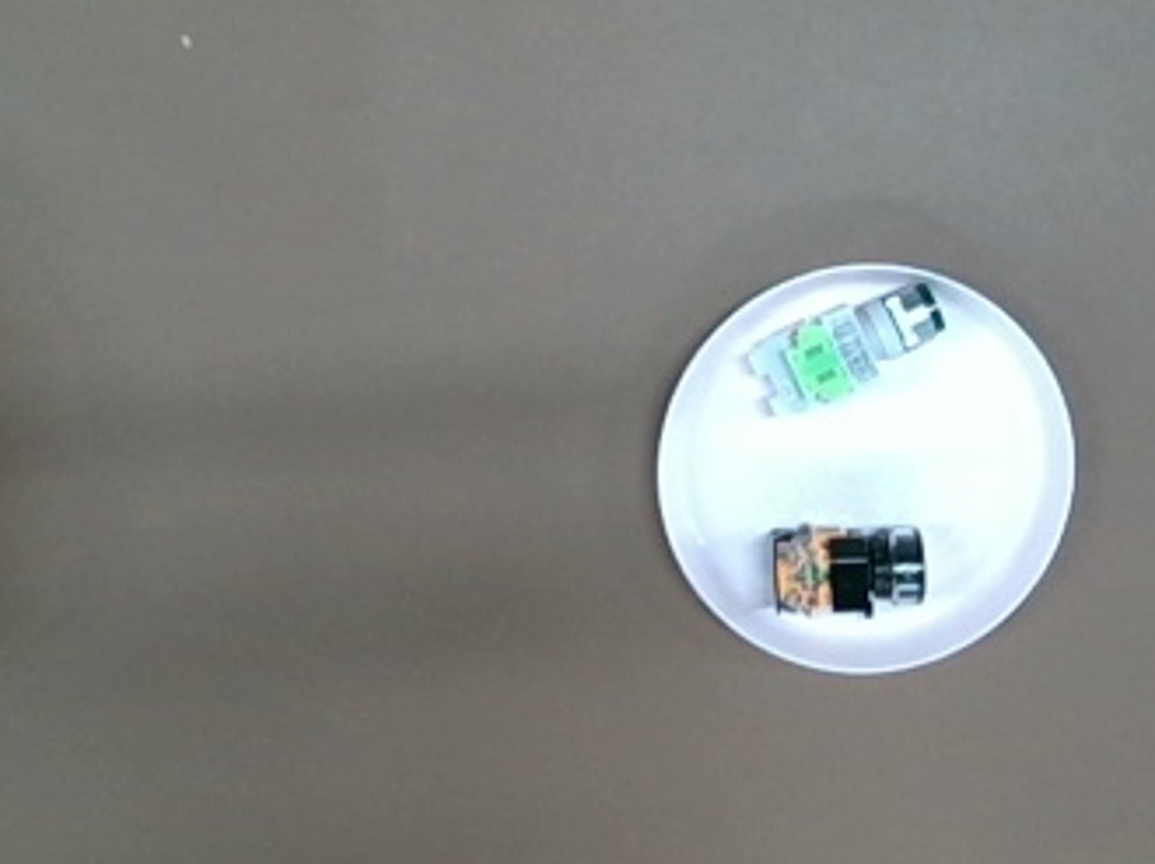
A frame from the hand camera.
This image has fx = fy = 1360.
To tow the green-and-grey component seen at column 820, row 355 toward the nearer side edge of the picture, do you pull it right?
Answer: Yes
If you stood in front of the camera looking at it, would the green-and-grey component be on your right?
Answer: No
